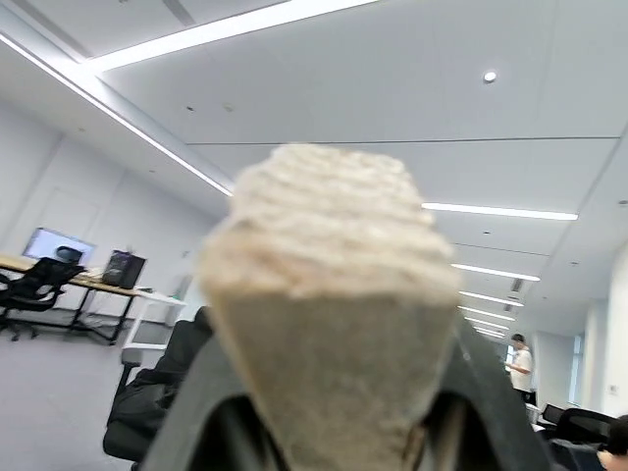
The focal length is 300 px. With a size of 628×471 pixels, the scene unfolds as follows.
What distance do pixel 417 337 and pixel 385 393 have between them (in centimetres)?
1.3

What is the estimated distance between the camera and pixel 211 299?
45mm

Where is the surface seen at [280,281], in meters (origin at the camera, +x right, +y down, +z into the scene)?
(-0.007, 0.004, 0.043)

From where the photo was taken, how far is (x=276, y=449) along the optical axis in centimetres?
5.9

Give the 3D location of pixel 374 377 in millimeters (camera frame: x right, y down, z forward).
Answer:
(8, 22, 52)

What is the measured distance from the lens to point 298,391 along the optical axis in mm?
54

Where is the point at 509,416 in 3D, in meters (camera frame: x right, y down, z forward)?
(0.030, 0.027, 0.048)

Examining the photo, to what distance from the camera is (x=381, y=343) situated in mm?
49

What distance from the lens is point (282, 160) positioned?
0.061m

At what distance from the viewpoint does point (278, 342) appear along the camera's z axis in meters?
0.048

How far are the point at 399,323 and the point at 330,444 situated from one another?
0.032 m

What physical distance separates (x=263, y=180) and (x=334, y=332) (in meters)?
0.031

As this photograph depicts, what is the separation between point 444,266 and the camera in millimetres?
49

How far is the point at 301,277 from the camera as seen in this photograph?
43mm

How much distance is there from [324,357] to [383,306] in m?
0.014

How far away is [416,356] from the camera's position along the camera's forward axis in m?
0.051
